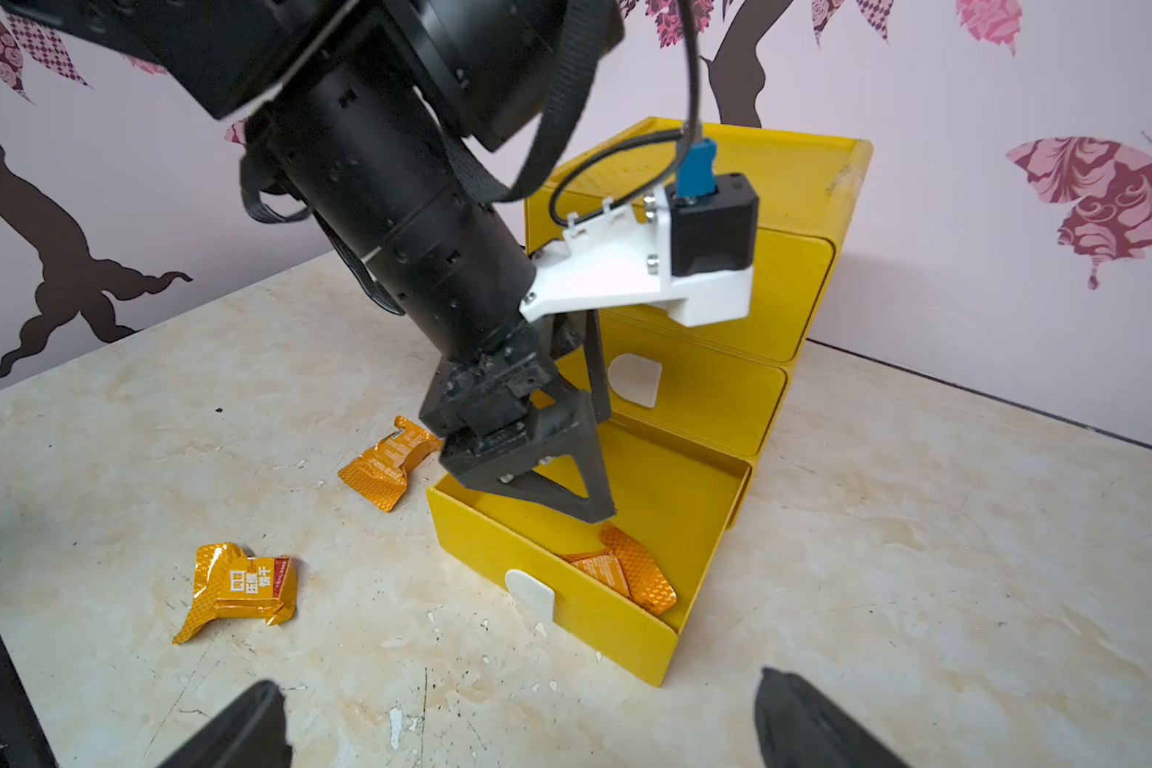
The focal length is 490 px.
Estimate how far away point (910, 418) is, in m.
0.492
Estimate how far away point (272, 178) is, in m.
0.192
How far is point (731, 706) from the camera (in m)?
0.306
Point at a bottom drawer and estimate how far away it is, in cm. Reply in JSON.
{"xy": [676, 484], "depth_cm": 43.1}
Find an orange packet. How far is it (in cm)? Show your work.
Location: (242, 588)
Edge pixels: (222, 543), (236, 617)
Apparent size = sqrt((236 - 222)**2 + (617 - 543)**2) = 75 px
Real size ~ 5.5 cm
Depth = focal length * real size / apparent size = 490 * 5.5 / 75 = 35.9 cm
